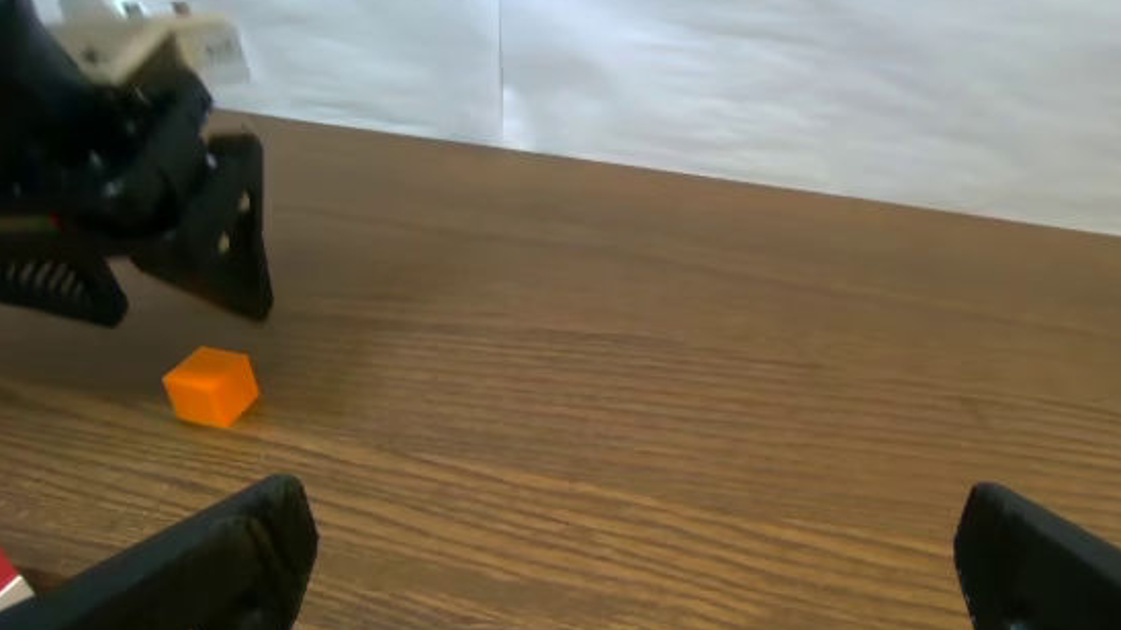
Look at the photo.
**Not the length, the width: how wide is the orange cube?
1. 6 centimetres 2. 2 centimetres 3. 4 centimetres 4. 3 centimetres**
3

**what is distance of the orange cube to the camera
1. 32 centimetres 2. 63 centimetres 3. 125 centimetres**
1

